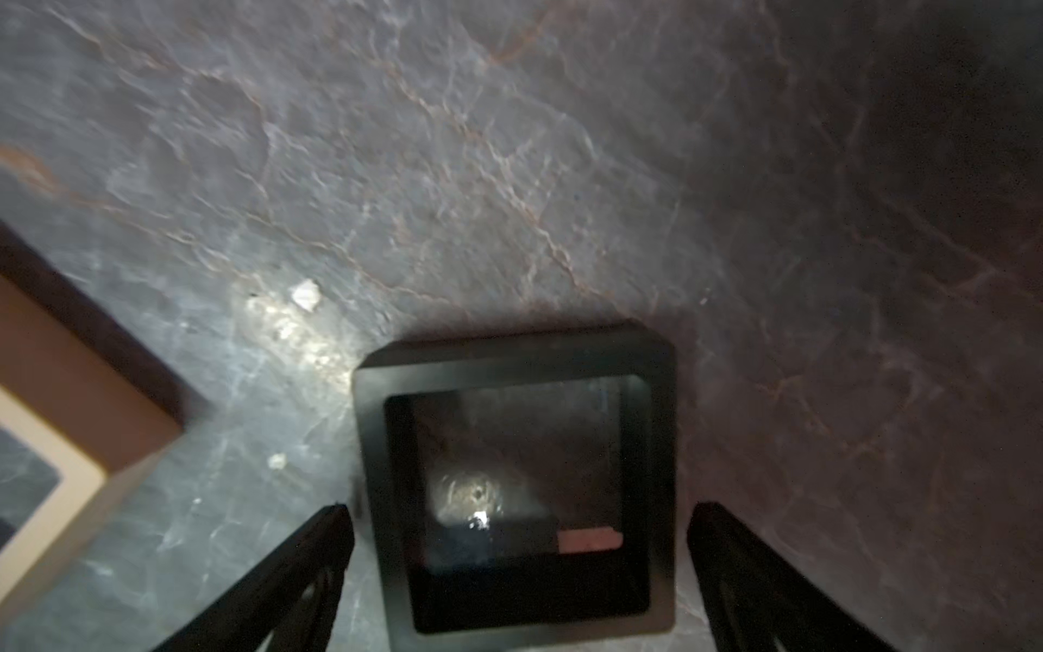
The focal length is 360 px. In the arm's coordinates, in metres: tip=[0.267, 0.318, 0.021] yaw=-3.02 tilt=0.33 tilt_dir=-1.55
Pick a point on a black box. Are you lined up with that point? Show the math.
Black box: at (520, 479)
Where the gripper would land: (515, 504)
Error right in the picture ≈ 0.001 m
Error up in the picture ≈ 0.007 m
Picture right, in the arm's axes = (cos(yaw), sin(yaw)) = (cos(-3.02), sin(-3.02)) = (-0.993, -0.121)
Picture up, in the arm's axes = (-sin(yaw), cos(yaw)) = (0.121, -0.993)
Move = error right × picture right + error up × picture up = 0.001 × (-0.993, -0.121) + 0.007 × (0.121, -0.993) = (0.000, -0.007) m
Target = tip + move = (0.267, 0.318) + (0.000, -0.007) = (0.267, 0.311) m
Distance to move = √(0.000² + (-0.007)²) = 0.007 m
Lined up (within 0.02 m)? 0.007 < 0.02, so yes
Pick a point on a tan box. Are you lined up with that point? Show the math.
Tan box: at (84, 394)
Where the gripper would land: (515, 504)
Error right in the picture ≈ -0.101 m
Error up in the picture ≈ 0.036 m
Picture right, in the arm's axes = (cos(yaw), sin(yaw)) = (cos(-3.02), sin(-3.02)) = (-0.993, -0.121)
Picture up, in the arm's axes = (-sin(yaw), cos(yaw)) = (0.121, -0.993)
Move = error right × picture right + error up × picture up = -0.101 × (-0.993, -0.121) + 0.036 × (0.121, -0.993) = (0.105, -0.024) m
Target = tip + move = (0.267, 0.318) + (0.105, -0.024) = (0.372, 0.294) m
Distance to move = √(0.105² + (-0.024)²) = 0.108 m
Lined up (within 0.02 m)? 0.108 ≥ 0.02, so no
